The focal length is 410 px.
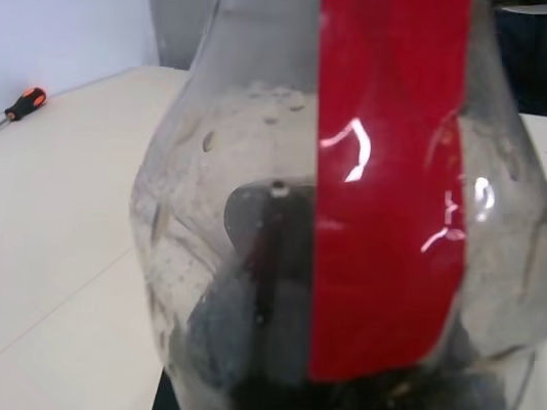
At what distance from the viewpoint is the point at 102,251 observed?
308 mm

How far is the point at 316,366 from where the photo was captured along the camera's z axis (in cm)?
6.9

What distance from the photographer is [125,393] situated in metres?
0.207

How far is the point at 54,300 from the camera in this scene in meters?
0.265

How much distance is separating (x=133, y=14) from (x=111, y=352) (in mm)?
709

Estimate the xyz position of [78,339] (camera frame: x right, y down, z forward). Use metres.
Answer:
(-0.117, 0.081, 0.238)

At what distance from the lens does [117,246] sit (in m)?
0.313

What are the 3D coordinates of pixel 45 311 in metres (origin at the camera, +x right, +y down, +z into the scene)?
(-0.147, 0.069, 0.257)

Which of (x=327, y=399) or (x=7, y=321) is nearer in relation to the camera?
(x=327, y=399)

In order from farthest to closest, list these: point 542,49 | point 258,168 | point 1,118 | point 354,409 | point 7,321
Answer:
point 542,49 → point 1,118 → point 7,321 → point 258,168 → point 354,409

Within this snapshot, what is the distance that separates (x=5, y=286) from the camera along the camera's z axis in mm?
277

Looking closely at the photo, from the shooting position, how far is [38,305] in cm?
26.2

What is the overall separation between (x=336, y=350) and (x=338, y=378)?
1.3 centimetres

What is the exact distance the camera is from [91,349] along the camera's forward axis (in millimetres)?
232

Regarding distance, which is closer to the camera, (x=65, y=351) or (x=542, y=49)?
(x=65, y=351)

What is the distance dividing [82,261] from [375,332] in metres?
0.263
